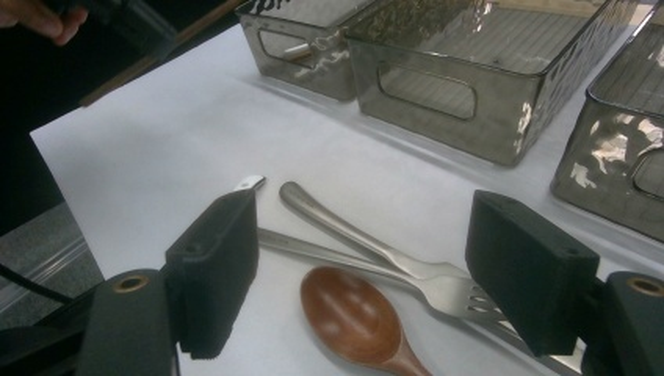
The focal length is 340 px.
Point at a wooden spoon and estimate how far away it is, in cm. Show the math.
Position in the image: (353, 312)
Opposite edges: (338, 354), (389, 304)
Span in pixels = sqrt((389 - 338)^2 + (354 - 304)^2) = 71 px
Real span: about 3.7 cm
Distance = focal length * real span / span in pixels = 340 * 3.7 / 71 = 17.7 cm
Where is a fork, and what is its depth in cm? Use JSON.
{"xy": [439, 285], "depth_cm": 19.7}
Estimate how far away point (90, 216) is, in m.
0.304
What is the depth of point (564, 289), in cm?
6.6
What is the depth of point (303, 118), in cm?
34.1
